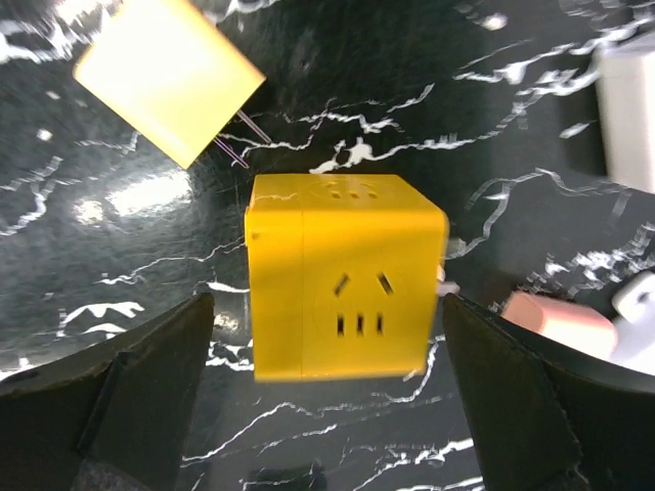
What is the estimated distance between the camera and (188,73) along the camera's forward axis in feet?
0.40

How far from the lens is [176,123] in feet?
0.42

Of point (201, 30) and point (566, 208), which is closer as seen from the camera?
point (201, 30)

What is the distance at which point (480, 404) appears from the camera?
0.363ft

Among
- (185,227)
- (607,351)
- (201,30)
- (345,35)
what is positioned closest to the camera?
(201,30)

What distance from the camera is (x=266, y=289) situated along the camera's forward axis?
0.12 m

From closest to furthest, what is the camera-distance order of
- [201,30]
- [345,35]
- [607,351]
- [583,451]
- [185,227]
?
[583,451] < [201,30] < [345,35] < [185,227] < [607,351]

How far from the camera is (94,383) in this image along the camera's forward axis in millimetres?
75

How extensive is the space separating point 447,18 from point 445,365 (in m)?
0.16

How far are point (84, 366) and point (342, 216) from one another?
0.234 feet

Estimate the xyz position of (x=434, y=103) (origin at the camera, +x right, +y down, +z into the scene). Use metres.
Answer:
(0.042, -0.059, 0.162)

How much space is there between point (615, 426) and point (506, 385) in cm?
3.7

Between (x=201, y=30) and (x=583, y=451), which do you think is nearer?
(x=583, y=451)

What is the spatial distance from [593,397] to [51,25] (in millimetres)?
185

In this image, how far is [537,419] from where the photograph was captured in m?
0.08

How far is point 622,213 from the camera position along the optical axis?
0.19 meters

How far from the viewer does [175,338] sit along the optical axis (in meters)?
0.11

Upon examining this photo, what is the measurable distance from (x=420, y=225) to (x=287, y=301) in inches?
1.77

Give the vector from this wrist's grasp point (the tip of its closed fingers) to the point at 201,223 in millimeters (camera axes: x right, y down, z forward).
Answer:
(-53, -30, 19)

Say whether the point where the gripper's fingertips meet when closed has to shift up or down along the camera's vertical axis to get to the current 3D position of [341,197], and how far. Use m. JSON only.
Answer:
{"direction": "up", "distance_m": 0.036}

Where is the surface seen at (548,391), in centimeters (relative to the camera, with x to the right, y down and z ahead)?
(4.1, 2.7, 7.6)

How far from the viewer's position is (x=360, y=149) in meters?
0.17

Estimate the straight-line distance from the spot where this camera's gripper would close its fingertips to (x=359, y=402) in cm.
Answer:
9.5

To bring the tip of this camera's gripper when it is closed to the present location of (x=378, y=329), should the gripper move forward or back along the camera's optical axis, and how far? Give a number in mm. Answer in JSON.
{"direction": "back", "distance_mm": 22}

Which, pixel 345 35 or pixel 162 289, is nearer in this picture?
pixel 345 35

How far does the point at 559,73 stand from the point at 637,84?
28 millimetres

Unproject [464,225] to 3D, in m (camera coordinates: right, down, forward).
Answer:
(0.061, -0.011, 0.184)
